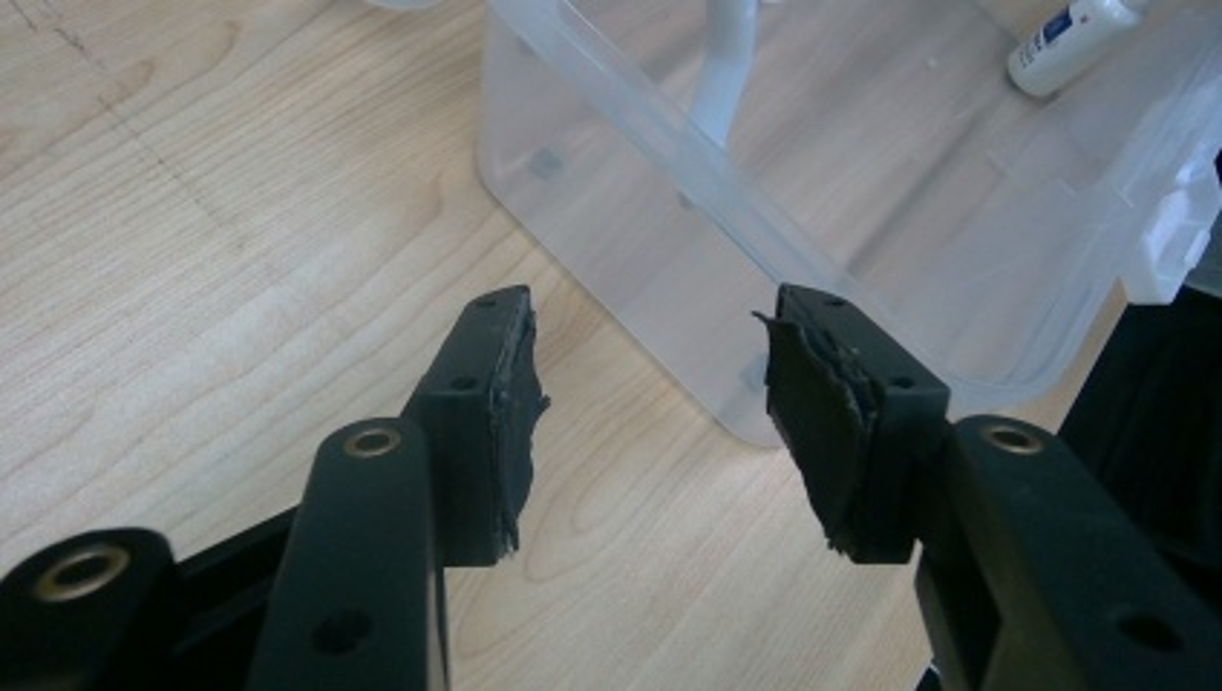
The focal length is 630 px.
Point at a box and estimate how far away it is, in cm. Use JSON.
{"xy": [880, 179], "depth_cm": 29.4}
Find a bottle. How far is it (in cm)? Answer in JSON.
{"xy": [1050, 53], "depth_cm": 31.7}
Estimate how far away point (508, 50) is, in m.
0.176
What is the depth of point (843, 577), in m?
0.228
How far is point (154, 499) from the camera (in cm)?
18.1
